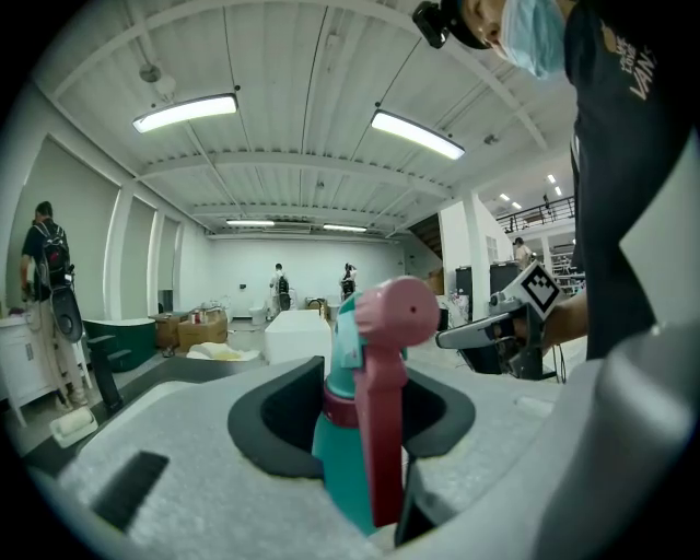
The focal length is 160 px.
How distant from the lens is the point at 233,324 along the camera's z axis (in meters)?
3.740

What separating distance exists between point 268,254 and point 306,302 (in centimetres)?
186.4

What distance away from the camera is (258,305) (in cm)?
436.6

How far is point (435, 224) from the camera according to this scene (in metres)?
4.229

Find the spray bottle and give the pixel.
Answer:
(366, 428)

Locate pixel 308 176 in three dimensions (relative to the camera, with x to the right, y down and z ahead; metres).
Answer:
(-0.727, -1.740, 2.574)

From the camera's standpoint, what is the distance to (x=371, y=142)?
1853mm

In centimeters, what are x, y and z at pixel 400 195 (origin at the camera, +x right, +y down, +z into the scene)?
(105.8, -172.8, 322.1)

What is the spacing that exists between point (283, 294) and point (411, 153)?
4000 mm

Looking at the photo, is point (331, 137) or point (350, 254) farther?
point (350, 254)

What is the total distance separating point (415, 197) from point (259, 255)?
176.25 inches

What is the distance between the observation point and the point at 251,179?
2428mm

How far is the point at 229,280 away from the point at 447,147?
5.693 meters

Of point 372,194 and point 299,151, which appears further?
point 372,194

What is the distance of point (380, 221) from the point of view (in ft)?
14.160

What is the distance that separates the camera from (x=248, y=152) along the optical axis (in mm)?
1760

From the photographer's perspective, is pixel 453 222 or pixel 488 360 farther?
pixel 453 222

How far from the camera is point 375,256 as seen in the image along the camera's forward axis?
5.764 m
